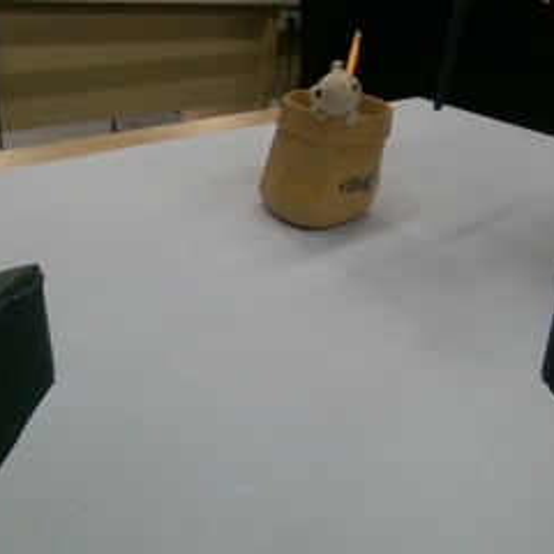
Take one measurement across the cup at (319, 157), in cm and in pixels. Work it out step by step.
True size ≈ 7.5 cm
Endpoints: (270, 147), (379, 171)
Apparent size = sqrt((379 - 270)^2 + (171 - 147)^2) = 112 px
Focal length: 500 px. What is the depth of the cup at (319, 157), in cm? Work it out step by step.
Distance from the camera = focal length * true size / apparent size = 500 * 7.5 / 112 = 33.5 cm
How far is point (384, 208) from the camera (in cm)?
38.4
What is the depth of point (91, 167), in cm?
41.0
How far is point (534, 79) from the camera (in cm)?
113.0
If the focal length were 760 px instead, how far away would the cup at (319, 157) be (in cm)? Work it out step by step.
Distance from the camera = focal length * true size / apparent size = 760 * 7.5 / 112 = 50.9 cm
